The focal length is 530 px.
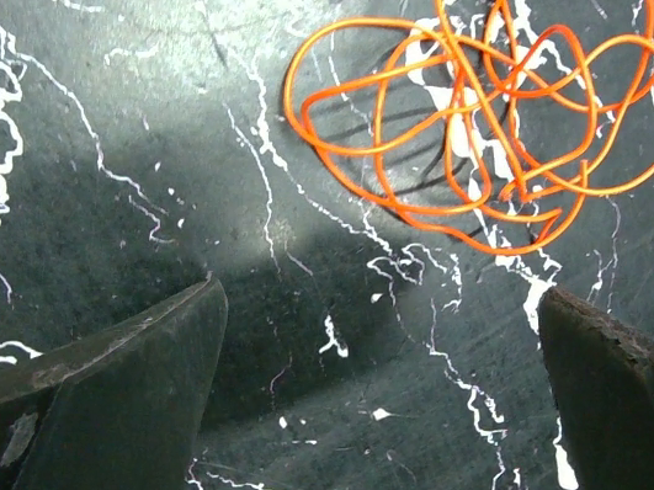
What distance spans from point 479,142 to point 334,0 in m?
0.066

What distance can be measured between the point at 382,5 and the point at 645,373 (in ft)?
0.417

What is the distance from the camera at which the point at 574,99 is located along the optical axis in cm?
18.6

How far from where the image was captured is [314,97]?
0.136 metres

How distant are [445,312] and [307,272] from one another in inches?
2.09

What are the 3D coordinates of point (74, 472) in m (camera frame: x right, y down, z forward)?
(-0.037, 0.034, 0.084)

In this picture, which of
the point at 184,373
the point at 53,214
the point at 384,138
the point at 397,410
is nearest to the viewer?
the point at 184,373

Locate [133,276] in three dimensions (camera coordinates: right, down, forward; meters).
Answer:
(-0.053, 0.009, 0.155)

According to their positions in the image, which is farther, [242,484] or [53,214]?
[242,484]

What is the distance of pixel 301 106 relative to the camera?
15.9 centimetres

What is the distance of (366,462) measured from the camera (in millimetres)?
189

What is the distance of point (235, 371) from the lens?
6.64 inches

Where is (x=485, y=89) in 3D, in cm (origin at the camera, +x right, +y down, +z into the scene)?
(5.4, -5.3, 17.5)

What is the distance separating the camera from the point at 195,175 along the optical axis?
0.506ft

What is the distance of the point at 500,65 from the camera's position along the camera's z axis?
0.572 ft

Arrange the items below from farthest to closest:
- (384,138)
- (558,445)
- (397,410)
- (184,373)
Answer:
1. (558,445)
2. (397,410)
3. (384,138)
4. (184,373)

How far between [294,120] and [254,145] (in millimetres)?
15

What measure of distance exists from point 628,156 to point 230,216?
0.506ft

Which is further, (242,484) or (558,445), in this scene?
(558,445)

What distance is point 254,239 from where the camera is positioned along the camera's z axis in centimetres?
16.2

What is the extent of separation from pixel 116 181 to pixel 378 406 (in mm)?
111

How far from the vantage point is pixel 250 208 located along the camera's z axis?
0.526 feet

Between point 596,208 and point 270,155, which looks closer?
point 270,155
